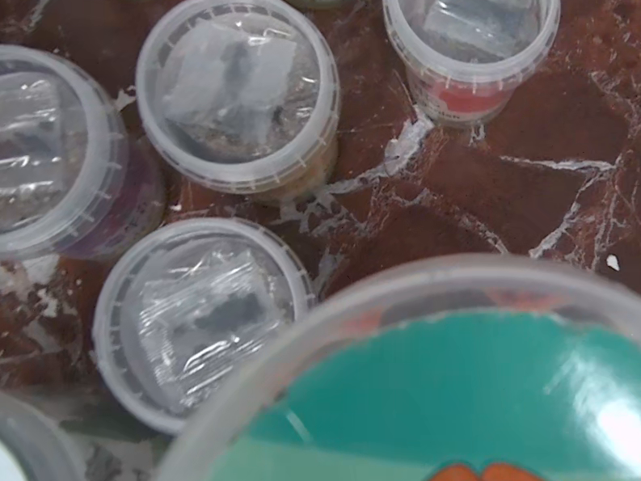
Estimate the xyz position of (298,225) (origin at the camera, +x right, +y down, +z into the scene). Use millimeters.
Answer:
(-7, -6, 272)

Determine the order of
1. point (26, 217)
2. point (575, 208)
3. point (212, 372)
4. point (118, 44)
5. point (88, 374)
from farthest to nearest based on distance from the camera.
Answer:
point (118, 44)
point (88, 374)
point (575, 208)
point (26, 217)
point (212, 372)

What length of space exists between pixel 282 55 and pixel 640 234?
0.180 meters

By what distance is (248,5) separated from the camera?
22.3cm

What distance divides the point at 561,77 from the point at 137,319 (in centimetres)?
21.5

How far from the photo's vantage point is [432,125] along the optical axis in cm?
26.9

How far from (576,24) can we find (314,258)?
0.579 feet

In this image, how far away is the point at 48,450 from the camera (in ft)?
0.617

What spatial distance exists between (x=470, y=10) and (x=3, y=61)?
167 mm

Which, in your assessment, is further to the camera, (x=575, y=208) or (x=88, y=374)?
(x=88, y=374)

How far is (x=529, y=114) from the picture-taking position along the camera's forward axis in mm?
260

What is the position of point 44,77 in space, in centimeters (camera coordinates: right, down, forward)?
(-9.2, -5.4, 23.1)

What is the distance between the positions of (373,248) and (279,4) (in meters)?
0.104

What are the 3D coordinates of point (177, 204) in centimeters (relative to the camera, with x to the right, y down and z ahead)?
(-6.1, -1.5, 28.4)

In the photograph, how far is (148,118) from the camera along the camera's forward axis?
0.710 feet

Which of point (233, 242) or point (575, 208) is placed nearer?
point (233, 242)

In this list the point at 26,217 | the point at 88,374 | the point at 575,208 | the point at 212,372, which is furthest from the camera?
the point at 88,374

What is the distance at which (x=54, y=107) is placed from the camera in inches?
9.08

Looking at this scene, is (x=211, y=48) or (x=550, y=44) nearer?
(x=550, y=44)

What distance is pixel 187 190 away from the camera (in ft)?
0.931

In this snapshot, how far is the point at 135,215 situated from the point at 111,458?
0.304ft

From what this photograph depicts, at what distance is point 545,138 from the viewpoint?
25.7 cm

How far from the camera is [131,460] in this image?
8.80 inches
